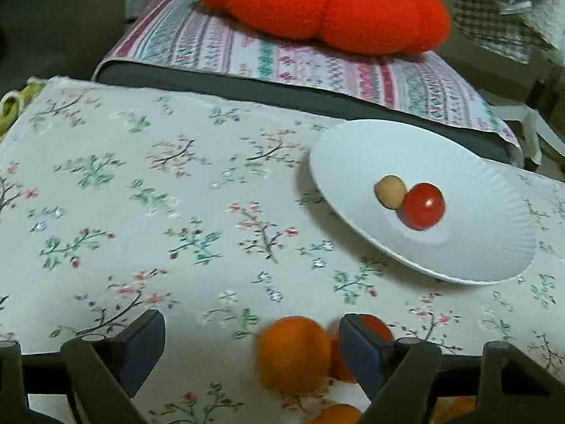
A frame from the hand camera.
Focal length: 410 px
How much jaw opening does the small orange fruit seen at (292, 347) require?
3.8 centimetres.

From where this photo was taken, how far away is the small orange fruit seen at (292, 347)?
20.0 centimetres.

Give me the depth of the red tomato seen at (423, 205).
31.9 centimetres.

